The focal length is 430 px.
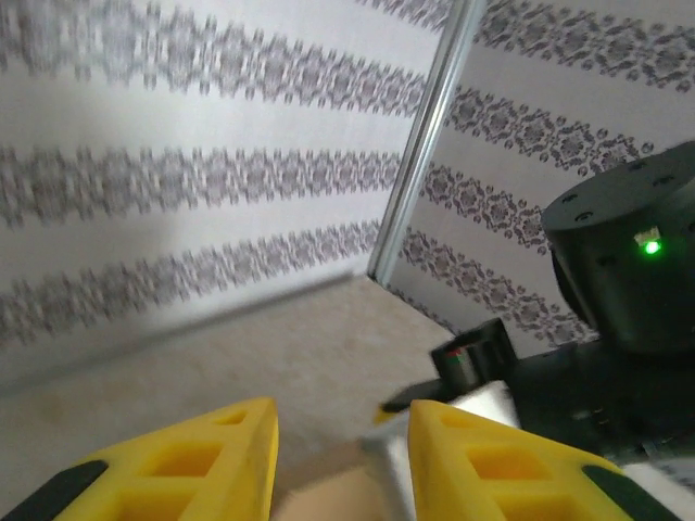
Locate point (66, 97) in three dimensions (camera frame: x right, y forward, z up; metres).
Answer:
(-0.237, 0.367, 0.145)

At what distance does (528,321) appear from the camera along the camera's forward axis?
2.360ft

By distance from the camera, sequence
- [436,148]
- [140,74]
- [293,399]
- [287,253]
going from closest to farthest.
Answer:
1. [140,74]
2. [293,399]
3. [287,253]
4. [436,148]

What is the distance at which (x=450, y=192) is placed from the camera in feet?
2.533

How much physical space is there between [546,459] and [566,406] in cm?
14.9

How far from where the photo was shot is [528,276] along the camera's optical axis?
706 mm

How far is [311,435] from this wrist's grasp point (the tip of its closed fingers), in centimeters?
41.1

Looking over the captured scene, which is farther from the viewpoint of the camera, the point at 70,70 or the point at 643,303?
the point at 70,70

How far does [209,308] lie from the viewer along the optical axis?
0.611m

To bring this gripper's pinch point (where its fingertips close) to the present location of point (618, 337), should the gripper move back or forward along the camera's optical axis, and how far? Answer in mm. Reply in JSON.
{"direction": "forward", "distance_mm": 75}

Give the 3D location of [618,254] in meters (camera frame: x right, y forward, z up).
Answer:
(0.099, 0.151, 0.003)

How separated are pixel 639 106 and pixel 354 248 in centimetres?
48.4

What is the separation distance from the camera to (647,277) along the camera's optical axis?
0.150m

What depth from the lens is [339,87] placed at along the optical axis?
1.945ft

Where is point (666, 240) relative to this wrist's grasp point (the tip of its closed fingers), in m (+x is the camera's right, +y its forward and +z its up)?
(0.110, 0.050, 0.042)

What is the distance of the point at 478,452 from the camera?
0.232ft

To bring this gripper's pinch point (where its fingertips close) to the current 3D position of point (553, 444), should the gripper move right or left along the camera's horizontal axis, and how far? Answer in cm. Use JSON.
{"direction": "right", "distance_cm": 3.5}

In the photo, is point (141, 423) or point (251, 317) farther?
point (251, 317)

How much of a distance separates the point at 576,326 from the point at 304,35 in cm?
58.1

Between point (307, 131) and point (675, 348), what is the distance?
0.510 metres

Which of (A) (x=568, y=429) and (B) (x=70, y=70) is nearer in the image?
(A) (x=568, y=429)

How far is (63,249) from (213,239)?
0.176 meters

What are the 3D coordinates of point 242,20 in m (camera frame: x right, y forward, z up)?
(-0.103, 0.448, 0.258)

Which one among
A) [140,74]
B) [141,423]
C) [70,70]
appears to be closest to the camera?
[70,70]

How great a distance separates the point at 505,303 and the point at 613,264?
0.619 meters

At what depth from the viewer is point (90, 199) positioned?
42.3cm

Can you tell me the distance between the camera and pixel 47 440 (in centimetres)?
39.2
